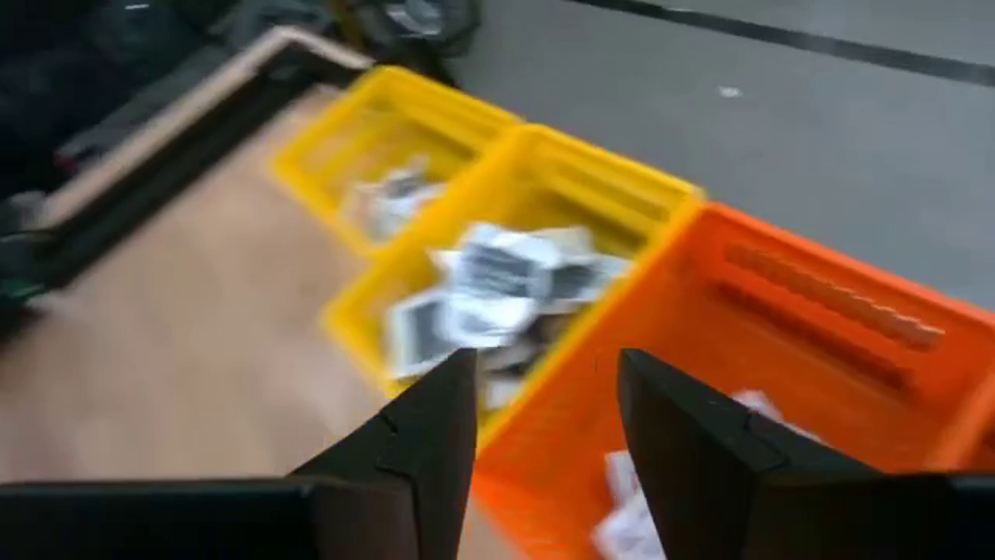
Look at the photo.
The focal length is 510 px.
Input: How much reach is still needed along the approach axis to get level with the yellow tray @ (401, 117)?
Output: 30.5 cm
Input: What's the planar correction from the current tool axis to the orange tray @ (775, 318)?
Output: 10.7 cm to the right, 3.7 cm down
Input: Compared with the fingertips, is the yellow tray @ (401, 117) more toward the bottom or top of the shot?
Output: top
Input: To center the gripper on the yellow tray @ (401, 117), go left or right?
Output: left
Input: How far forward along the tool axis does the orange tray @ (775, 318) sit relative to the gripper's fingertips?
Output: 10.4 cm
